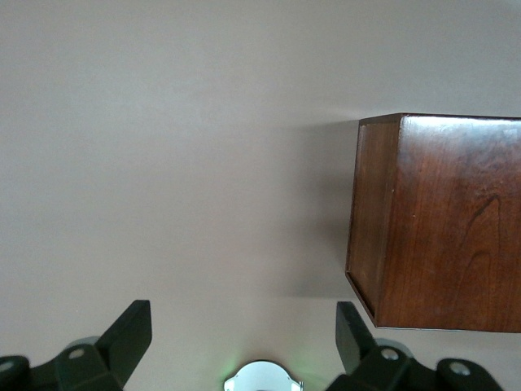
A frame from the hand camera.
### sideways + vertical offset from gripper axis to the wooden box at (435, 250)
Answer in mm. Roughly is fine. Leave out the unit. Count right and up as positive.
(278, -46)

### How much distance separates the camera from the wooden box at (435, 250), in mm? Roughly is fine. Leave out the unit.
489

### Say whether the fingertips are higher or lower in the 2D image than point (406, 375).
higher

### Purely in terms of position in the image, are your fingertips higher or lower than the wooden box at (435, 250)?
lower

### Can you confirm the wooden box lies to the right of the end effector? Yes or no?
yes

